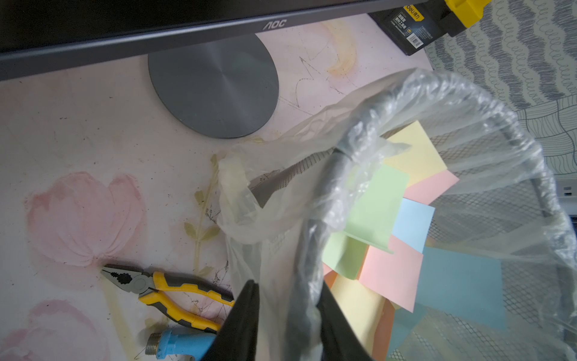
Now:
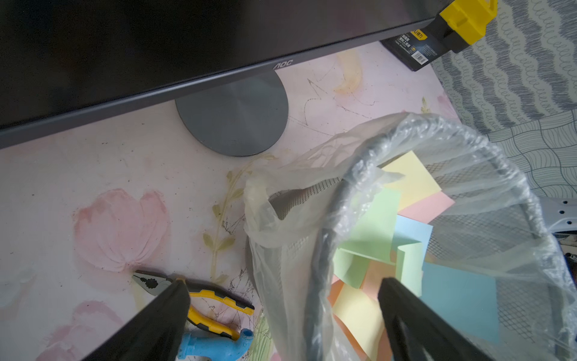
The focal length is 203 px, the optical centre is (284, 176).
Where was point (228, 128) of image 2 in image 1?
[212, 106]
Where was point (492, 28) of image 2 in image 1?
[487, 13]
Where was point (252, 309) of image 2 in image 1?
hidden
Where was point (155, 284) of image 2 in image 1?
[129, 279]
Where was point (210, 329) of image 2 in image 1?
[193, 325]
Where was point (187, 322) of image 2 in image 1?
[167, 319]
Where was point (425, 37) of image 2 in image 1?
[421, 18]
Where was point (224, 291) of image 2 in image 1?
[209, 285]
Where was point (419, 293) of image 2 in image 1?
[417, 281]
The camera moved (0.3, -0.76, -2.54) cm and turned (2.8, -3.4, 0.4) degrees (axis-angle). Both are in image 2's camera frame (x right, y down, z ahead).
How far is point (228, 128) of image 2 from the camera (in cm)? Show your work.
Same point in image 1: (212, 106)
Lens distortion: small
Corrected for the turn = (212, 106) rotated by (-2.8, 3.4, -0.4) degrees = (226, 119)
Parallax in y = 119 - 128 = -9 px, too small to triangulate
Estimated depth ~ 34.7 cm
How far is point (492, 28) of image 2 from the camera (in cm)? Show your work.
Same point in image 1: (487, 13)
Lens distortion: small, but non-square pixels can throw off triangulation
Estimated depth ~ 54.8 cm
